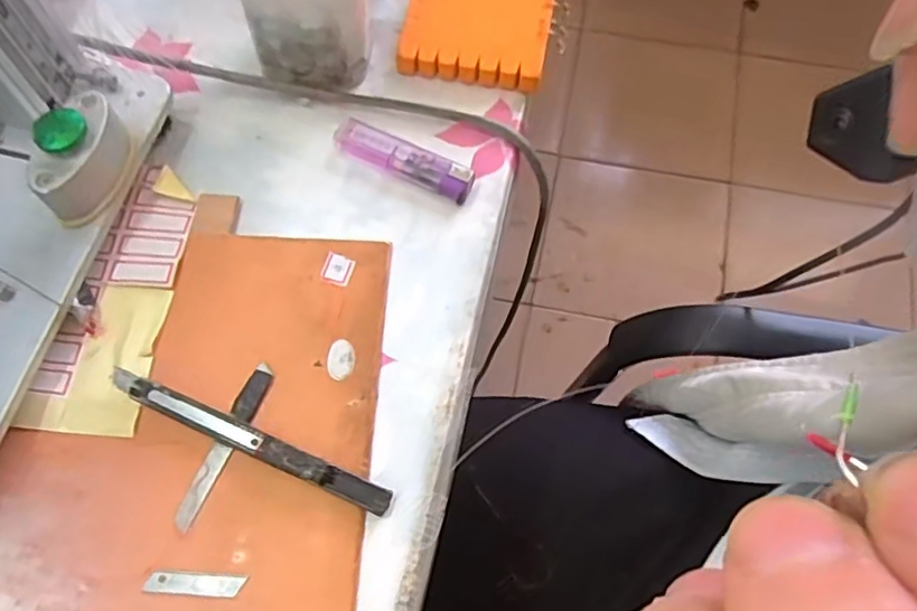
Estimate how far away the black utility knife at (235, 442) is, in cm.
29.4
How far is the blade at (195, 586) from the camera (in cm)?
27.6
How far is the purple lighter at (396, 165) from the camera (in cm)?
34.8
